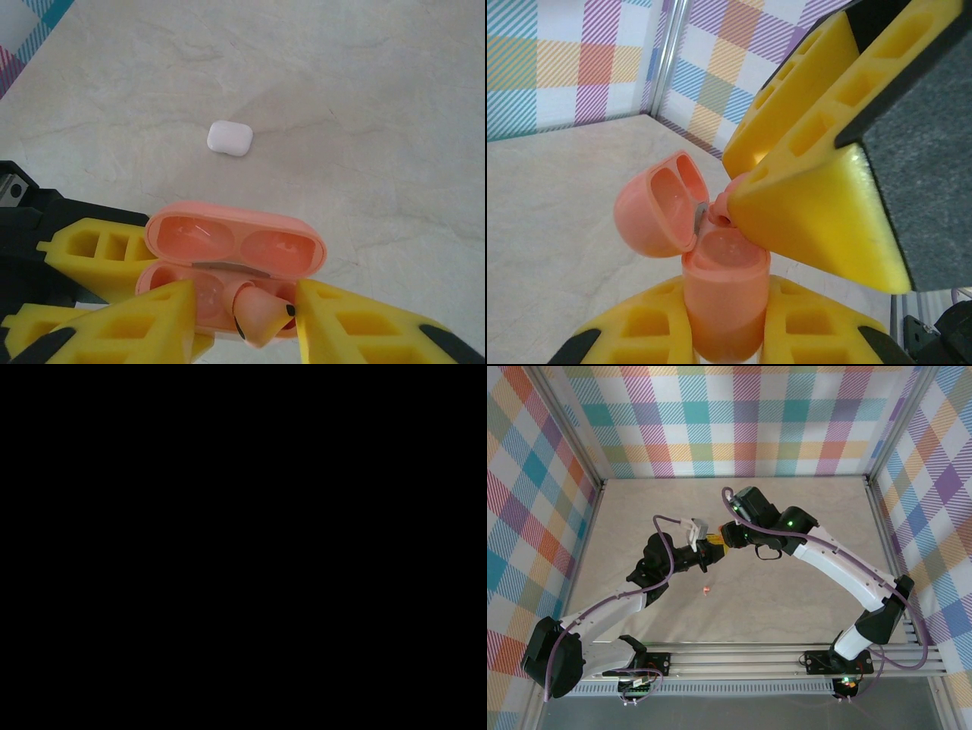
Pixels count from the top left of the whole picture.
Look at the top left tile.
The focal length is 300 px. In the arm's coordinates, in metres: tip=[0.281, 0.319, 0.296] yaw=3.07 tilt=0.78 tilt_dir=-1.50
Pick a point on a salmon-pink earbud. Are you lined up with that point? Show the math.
Salmon-pink earbud: pixel (262, 314)
Spot straight below the gripper: (243, 295)
Offset right in the picture ~ 0.006 m
Offset up in the picture ~ -0.006 m
Picture right, in the arm's axes = (cos(yaw), sin(yaw)) = (cos(3.07), sin(3.07)) = (-0.997, 0.072)
Picture up, in the arm's axes = (-sin(yaw), cos(yaw)) = (-0.072, -0.997)
Move = offset right * picture right + offset up * picture up = 0.006 * (-0.997, 0.072) + (-0.006) * (-0.072, -0.997) = (-0.006, 0.006) m
New position = tip + move = (0.281, 0.319) + (-0.006, 0.006) = (0.275, 0.325) m
Distance to move = sqrt((-0.006)**2 + 0.006**2) = 0.008 m
Lined up (within 0.02 m)? 0.008 < 0.02, so yes
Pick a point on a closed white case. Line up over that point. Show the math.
Closed white case: pixel (230, 137)
Spot straight below the gripper: (243, 295)
Offset right in the picture ~ -0.051 m
Offset up in the picture ~ 0.185 m
Picture right, in the arm's axes = (cos(yaw), sin(yaw)) = (cos(3.07), sin(3.07)) = (-0.997, 0.072)
Picture up, in the arm's axes = (-sin(yaw), cos(yaw)) = (-0.072, -0.997)
Move = offset right * picture right + offset up * picture up = -0.051 * (-0.997, 0.072) + 0.185 * (-0.072, -0.997) = (0.038, -0.188) m
New position = tip + move = (0.281, 0.319) + (0.038, -0.188) = (0.319, 0.131) m
Distance to move = sqrt(0.038**2 + (-0.188)**2) = 0.192 m
Already lined up (within 0.02 m)? 0.192 >= 0.02, so no
